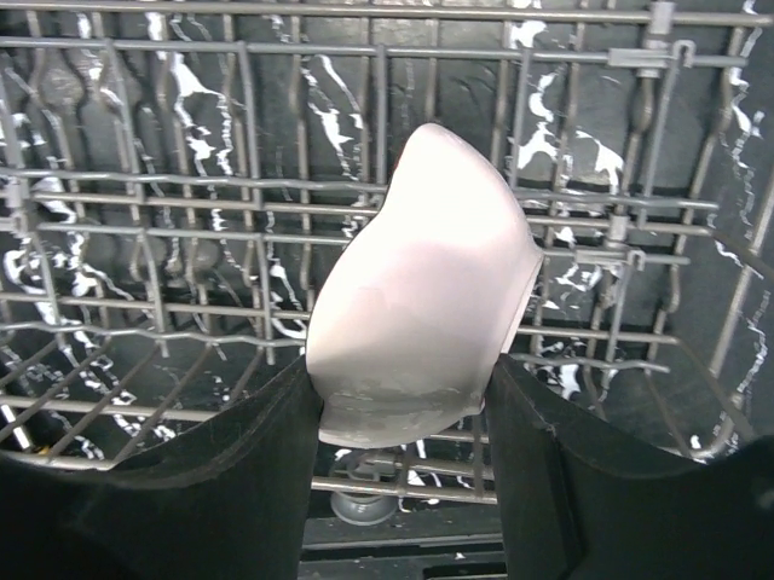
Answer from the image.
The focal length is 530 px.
**From the image, estimate how long the white bowl really is. Answer in inches. A rough figure will do. Answer in JSON.**
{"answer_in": 3}

**Camera-to-white bowl range in inches? A rough figure will do. Answer in JSON.**
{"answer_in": 5}

